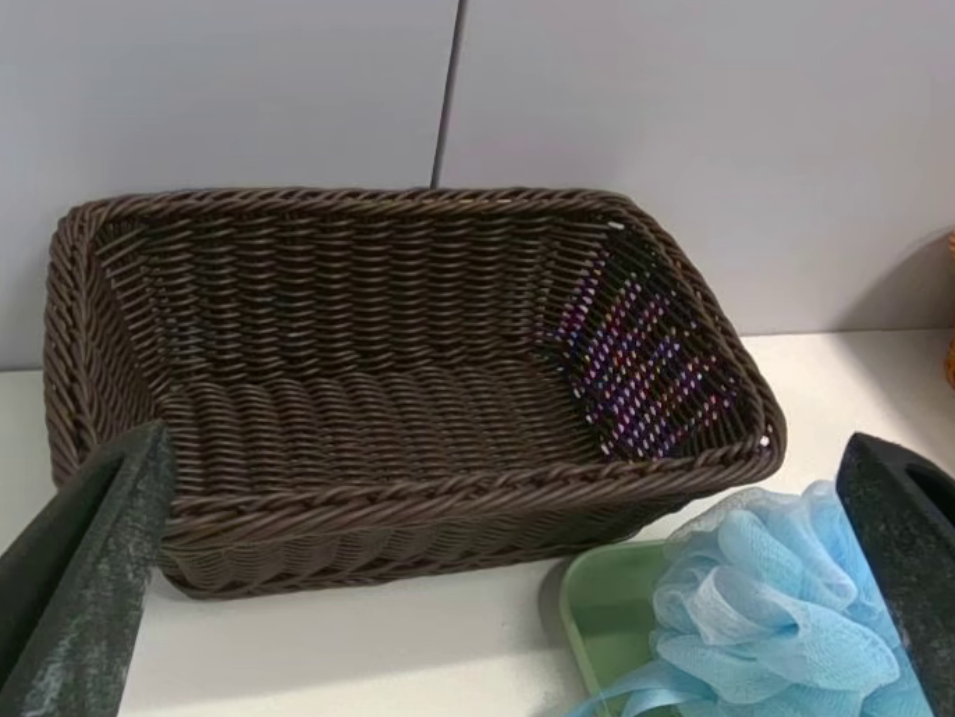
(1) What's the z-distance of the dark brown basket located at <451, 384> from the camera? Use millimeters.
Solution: Around 498 millimeters.
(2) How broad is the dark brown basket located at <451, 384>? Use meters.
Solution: 0.187 meters, roughly.
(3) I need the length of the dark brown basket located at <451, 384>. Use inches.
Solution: close to 11.6 inches
